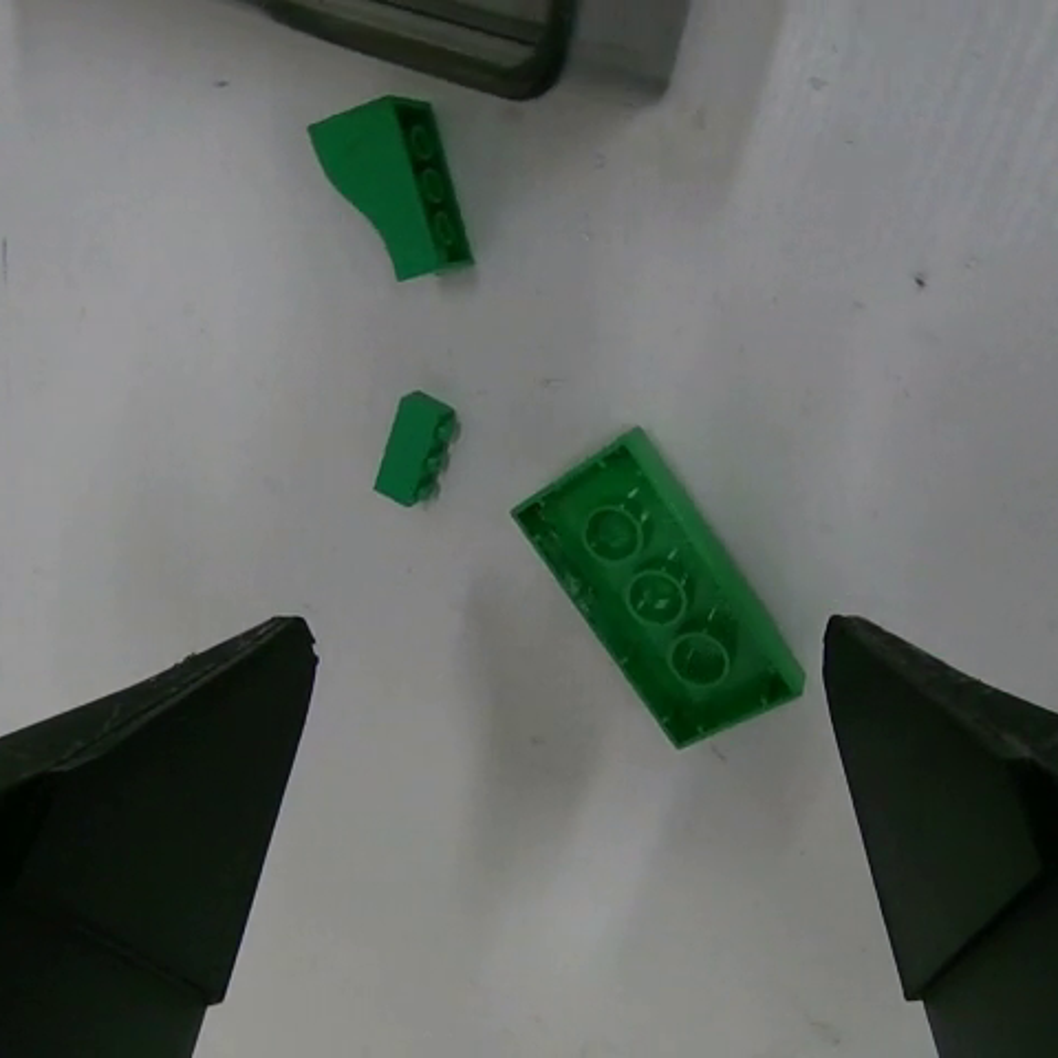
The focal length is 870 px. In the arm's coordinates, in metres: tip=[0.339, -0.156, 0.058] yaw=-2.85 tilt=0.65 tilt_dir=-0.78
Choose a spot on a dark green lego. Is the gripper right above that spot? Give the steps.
Dark green lego: at (624, 541)
Where the gripper would land: (624, 567)
Error right in the picture ≈ 0.000 m
Error up in the picture ≈ 0.005 m
Picture right, in the arm's axes = (cos(yaw), sin(yaw)) = (cos(-2.85), sin(-2.85)) = (-0.958, -0.287)
Picture up, in the arm's axes = (-sin(yaw), cos(yaw)) = (0.287, -0.958)
Move = error right × picture right + error up × picture up = 0.000 × (-0.958, -0.287) + 0.005 × (0.287, -0.958) = (0.001, -0.005) m
New position = tip + move = (0.339, -0.156) + (0.001, -0.005) = (0.340, -0.161) m
Length of the move = √(0.001² + (-0.005)²) = 0.005 m
Lined up (within 0.02 m)? 0.005 < 0.02, so yes
